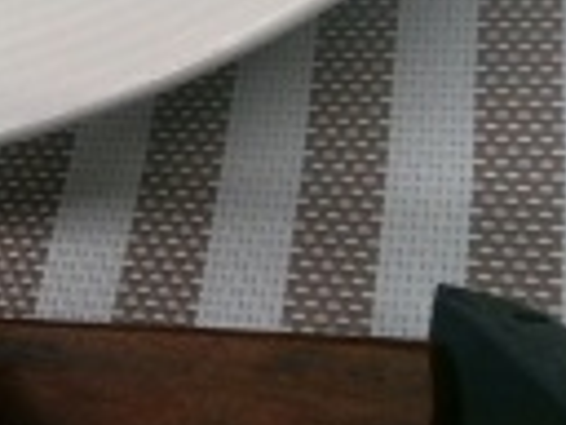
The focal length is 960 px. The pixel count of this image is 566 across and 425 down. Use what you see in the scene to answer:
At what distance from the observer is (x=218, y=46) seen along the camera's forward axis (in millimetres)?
108

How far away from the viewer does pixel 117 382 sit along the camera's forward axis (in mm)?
92

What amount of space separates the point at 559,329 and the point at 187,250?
0.059m

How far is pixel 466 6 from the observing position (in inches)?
6.02

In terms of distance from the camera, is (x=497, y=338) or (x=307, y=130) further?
(x=307, y=130)

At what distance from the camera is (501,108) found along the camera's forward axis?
0.474 ft

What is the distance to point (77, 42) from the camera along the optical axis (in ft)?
0.371

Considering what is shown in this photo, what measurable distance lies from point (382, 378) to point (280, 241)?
47mm

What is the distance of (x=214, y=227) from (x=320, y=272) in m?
0.016

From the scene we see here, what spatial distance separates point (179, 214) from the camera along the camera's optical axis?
0.453ft

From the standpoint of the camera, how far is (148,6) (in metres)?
0.115

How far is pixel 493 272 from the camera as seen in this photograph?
0.133m

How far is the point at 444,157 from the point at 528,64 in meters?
0.019

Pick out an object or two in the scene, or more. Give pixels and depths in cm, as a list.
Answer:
- wooden handle (165,400): 9.1 cm

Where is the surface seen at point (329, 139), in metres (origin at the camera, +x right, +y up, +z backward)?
(0.006, 0.010, -0.143)

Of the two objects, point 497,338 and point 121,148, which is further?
point 121,148

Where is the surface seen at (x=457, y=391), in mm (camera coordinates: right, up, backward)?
(15, -16, -91)
